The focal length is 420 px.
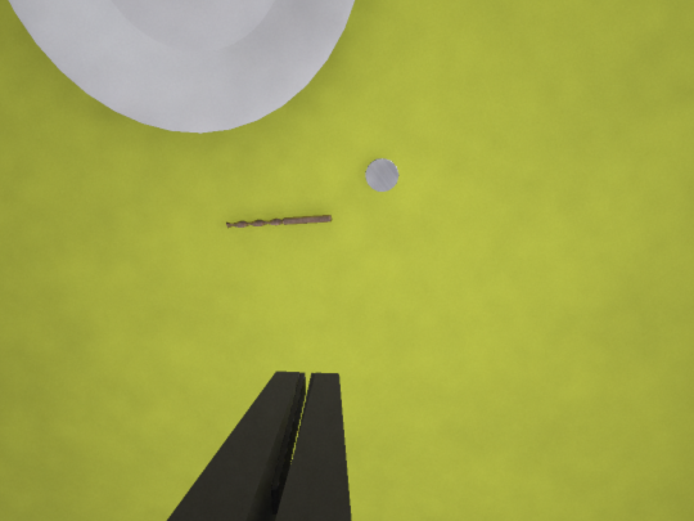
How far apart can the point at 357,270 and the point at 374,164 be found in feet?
0.211

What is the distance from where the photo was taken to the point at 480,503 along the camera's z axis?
310 millimetres

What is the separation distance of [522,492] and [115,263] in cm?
32.1

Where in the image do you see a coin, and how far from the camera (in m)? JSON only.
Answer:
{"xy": [382, 175], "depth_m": 0.225}

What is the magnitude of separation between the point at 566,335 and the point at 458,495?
0.497ft

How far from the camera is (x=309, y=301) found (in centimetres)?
26.3

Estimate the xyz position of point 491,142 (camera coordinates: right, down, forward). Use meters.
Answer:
(0.075, -0.061, 0.213)

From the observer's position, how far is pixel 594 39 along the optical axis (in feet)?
0.621

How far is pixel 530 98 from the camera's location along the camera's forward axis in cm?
20.3

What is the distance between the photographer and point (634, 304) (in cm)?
23.6

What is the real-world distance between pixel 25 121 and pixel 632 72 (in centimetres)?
32.0

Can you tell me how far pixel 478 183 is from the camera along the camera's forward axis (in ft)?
0.727

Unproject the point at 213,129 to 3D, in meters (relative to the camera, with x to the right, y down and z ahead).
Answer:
(-0.065, -0.065, 0.210)

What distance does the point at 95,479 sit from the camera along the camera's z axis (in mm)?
354

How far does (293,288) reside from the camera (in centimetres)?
26.1
